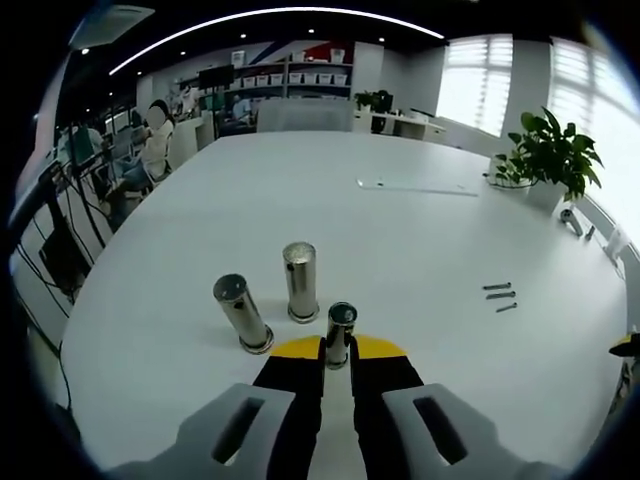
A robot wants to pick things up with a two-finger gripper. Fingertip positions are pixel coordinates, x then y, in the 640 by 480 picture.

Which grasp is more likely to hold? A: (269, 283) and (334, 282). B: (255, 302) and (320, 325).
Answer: A

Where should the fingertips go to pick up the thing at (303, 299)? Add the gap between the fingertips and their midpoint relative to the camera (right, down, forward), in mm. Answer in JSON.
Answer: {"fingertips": [[277, 278], [326, 292]], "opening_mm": 36, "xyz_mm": [-22, 28, 140]}

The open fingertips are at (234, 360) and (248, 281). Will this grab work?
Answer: Yes

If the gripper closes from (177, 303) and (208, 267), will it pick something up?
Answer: No

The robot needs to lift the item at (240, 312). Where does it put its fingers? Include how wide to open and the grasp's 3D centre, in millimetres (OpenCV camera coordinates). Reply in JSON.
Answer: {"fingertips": [[215, 329], [272, 303]], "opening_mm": 42, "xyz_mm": [-56, 45, 117]}

